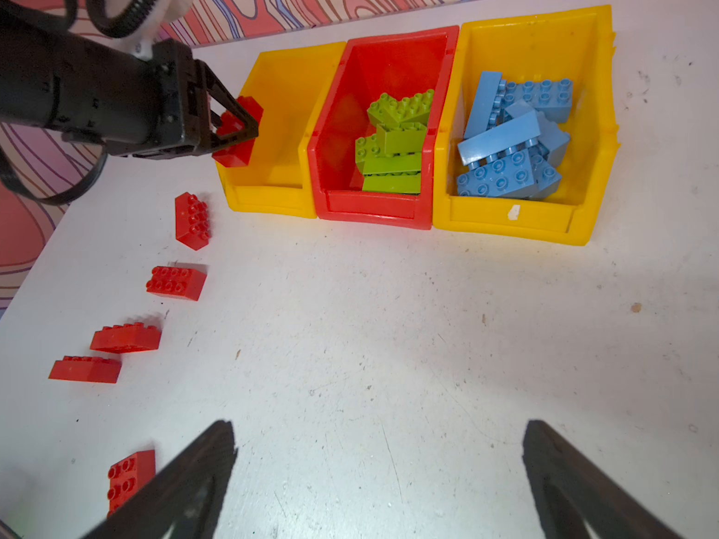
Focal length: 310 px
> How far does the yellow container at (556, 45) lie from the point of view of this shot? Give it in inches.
Close to 11.0 in.
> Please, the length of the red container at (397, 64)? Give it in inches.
Approximately 7.3 in.
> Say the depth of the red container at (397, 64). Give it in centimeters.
The depth is 33.8 cm.
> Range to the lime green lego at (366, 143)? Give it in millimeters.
I'd estimate 347 mm.
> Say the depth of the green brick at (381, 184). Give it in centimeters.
30.5 cm.
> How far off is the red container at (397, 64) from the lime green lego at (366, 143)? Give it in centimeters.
Around 8.5 cm, point to point.
